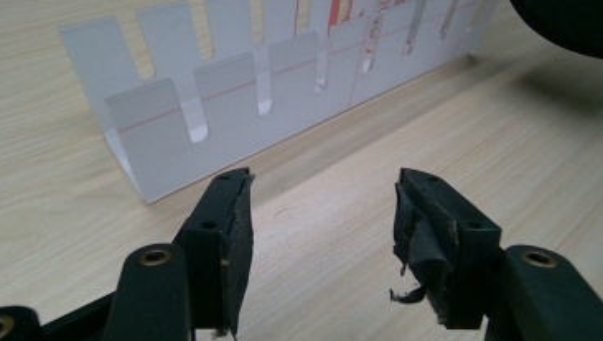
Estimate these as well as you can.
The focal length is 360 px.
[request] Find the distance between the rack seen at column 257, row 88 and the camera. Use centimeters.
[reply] 18.4cm
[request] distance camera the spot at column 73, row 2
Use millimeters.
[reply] 319mm
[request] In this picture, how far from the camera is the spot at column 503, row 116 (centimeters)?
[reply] 26.1cm
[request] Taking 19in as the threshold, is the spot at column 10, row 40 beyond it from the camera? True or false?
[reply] False
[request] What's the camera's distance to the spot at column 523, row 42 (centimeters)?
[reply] 34.1cm
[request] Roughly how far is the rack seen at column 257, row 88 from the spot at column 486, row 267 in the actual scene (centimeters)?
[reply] 14.0cm
